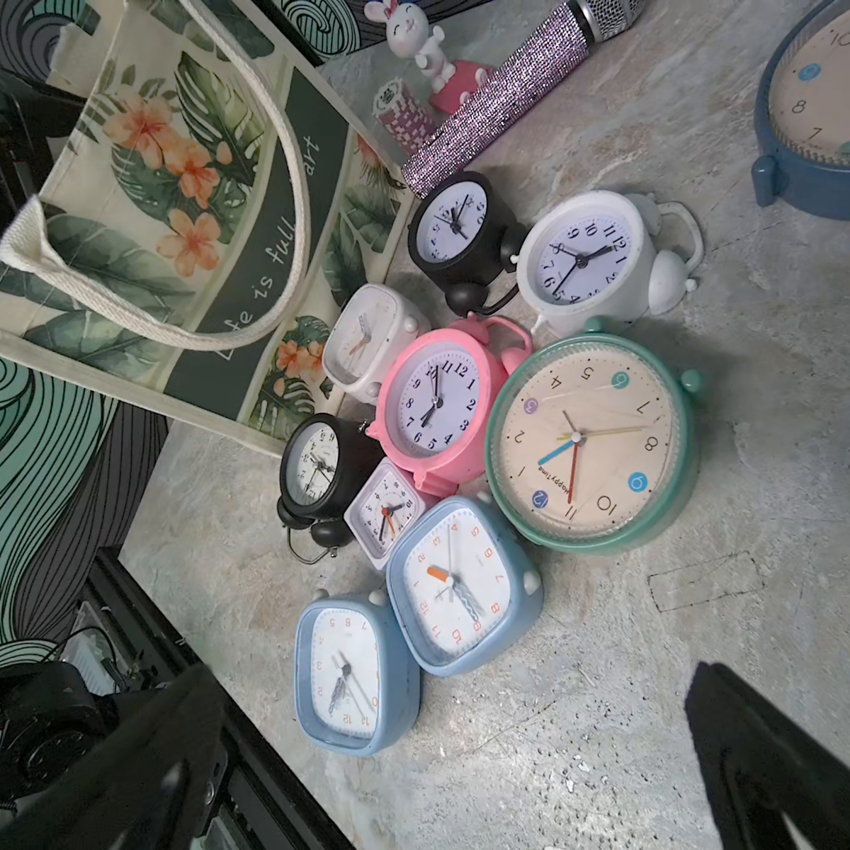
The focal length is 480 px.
**am I lined up on the teal alarm clock at (591, 444) to within 50 mm
Reply YES or NO.**
NO

**From this vantage point, how far off is the teal alarm clock at (591, 444) (mm)?**
288 mm

